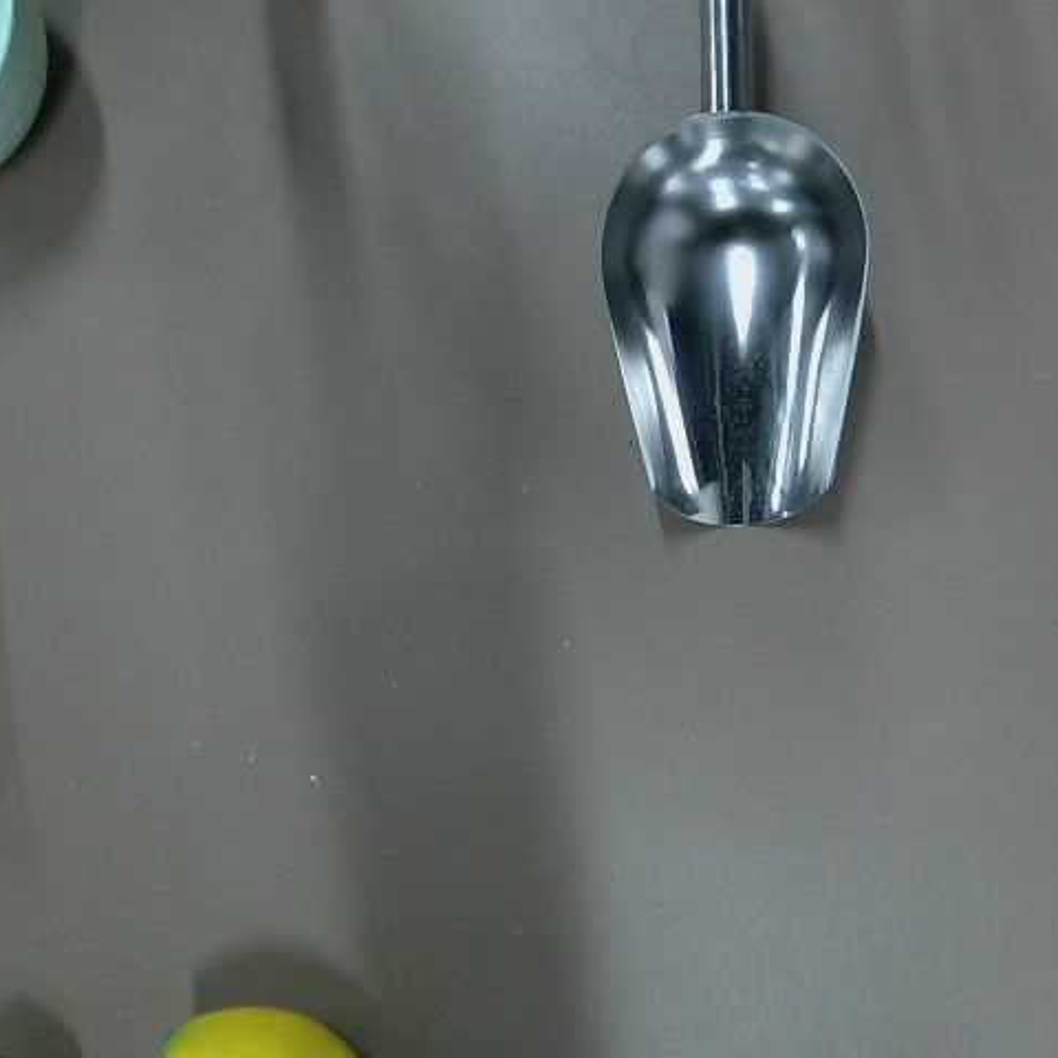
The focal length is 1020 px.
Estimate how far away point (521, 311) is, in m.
0.411
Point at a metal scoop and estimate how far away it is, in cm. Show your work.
Pixel: (739, 375)
Opposite edges: (602, 263), (867, 263)
Size in pixels = 867 - 602 = 265 px
Physical size ≈ 9.5 cm
Depth = focal length × physical size / size in pixels = 1020 × 9.5 / 265 = 36.6 cm
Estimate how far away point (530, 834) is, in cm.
39.8
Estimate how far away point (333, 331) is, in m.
0.417
